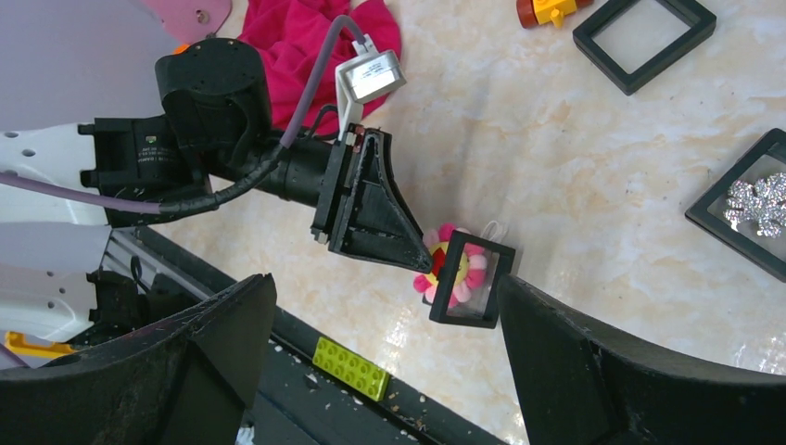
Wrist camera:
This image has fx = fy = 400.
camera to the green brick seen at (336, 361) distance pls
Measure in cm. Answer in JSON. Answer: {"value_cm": 43.2}
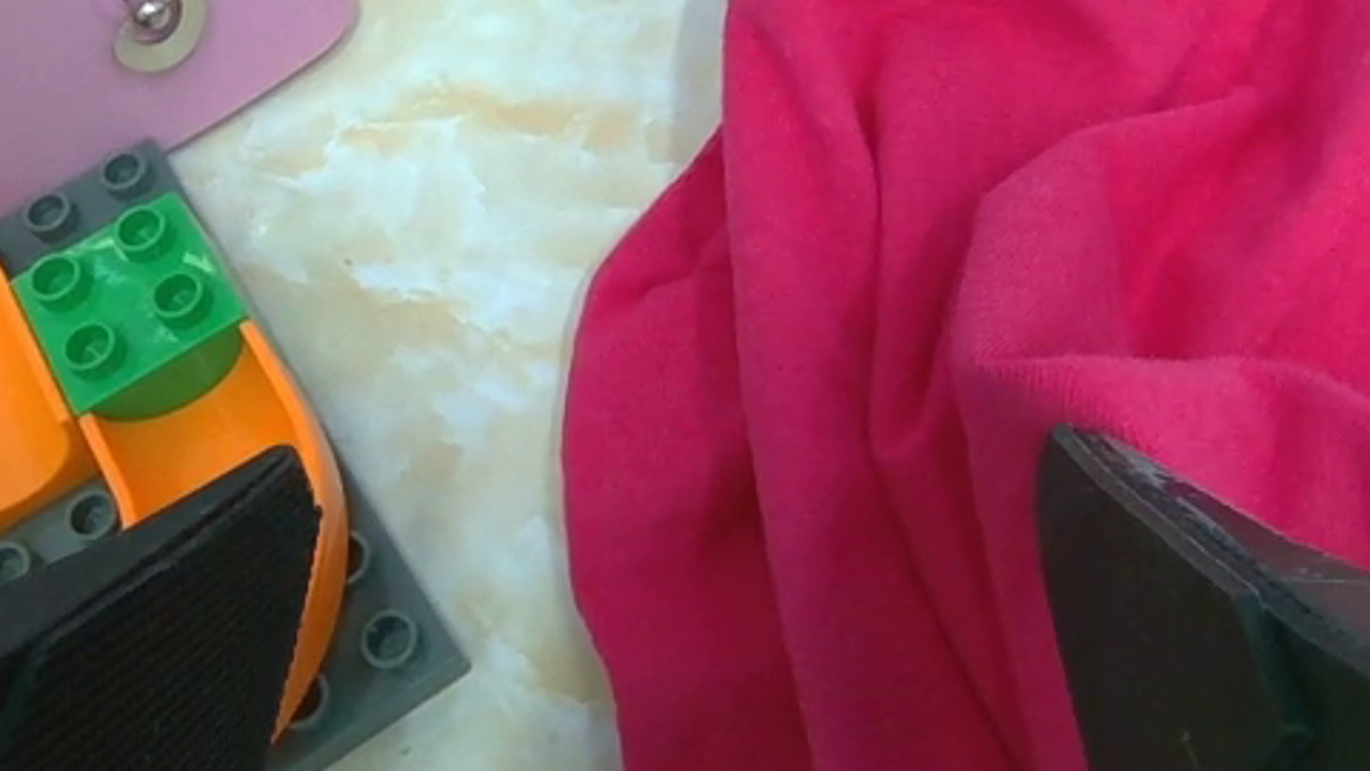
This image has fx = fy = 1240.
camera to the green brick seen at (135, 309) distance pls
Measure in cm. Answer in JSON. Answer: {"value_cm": 20.9}
